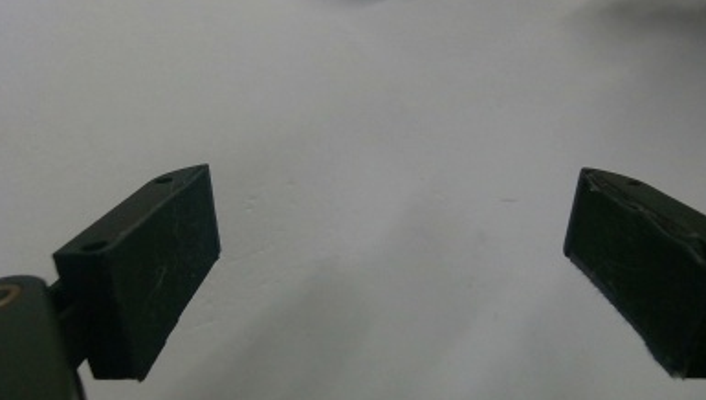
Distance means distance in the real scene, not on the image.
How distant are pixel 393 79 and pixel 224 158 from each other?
0.310 feet

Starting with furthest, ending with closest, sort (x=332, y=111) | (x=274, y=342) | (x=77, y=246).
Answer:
(x=332, y=111) > (x=274, y=342) > (x=77, y=246)

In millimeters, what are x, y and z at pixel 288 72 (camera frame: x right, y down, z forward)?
(-32, -64, 201)

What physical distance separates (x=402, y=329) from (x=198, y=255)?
3.01 inches

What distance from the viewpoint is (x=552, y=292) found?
14.9 centimetres

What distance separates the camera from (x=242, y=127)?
18.0 cm

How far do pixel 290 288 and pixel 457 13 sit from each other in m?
0.199

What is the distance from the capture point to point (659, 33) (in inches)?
9.96

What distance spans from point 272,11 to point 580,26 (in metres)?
0.194

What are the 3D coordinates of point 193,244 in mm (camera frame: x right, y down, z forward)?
(-35, 10, 89)

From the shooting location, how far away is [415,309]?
142 mm

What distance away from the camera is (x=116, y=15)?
214mm

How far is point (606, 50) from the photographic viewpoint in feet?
0.778

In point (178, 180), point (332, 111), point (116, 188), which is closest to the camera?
point (178, 180)

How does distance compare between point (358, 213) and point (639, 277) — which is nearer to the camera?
point (639, 277)

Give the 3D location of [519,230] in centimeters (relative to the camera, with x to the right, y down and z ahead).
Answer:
(6.9, 1.3, 16.3)

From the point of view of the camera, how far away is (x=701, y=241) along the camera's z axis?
61mm

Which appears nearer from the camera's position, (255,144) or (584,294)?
(584,294)

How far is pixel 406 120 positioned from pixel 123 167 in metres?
0.124

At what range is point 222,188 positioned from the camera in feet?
0.532

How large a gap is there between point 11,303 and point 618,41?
0.309m

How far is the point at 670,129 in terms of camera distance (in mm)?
204

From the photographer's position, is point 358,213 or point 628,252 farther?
point 358,213
